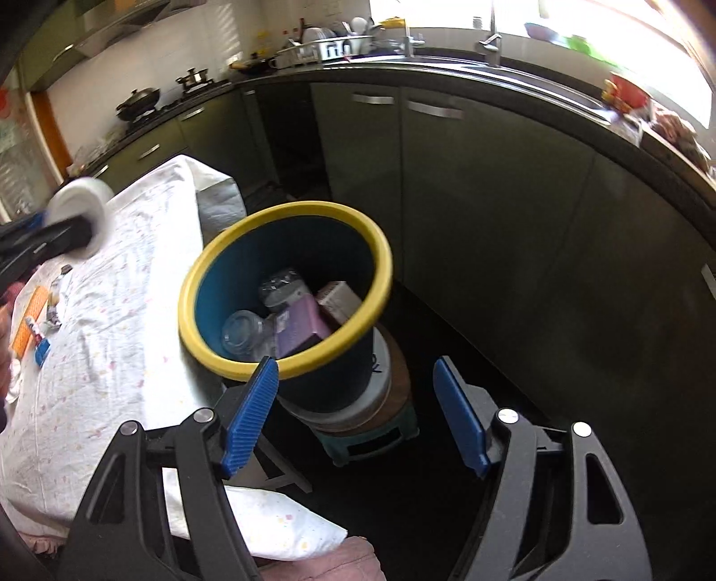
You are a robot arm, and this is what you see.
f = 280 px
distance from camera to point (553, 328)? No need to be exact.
18 inches

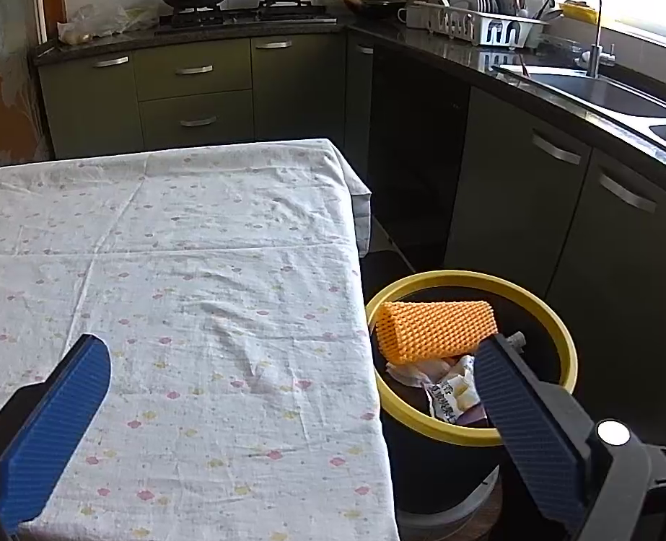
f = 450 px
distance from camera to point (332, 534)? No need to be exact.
9 inches

